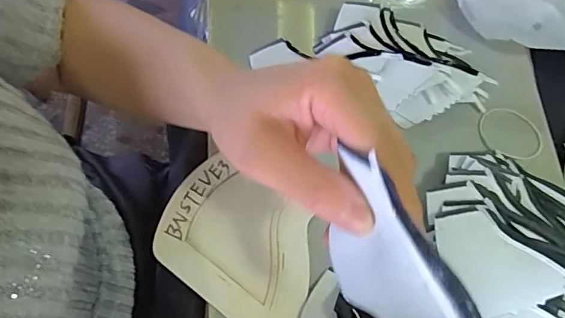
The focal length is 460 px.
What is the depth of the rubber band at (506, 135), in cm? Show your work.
Edge pixels: (478, 133), (540, 134)
Physical size ≈ 5.3 cm
Apparent size = √((540 - 478)² + (134 - 133)²) = 62 px
Distance from the camera = focal length × physical size / apparent size = 460 × 5.3 / 62 = 39.3 cm
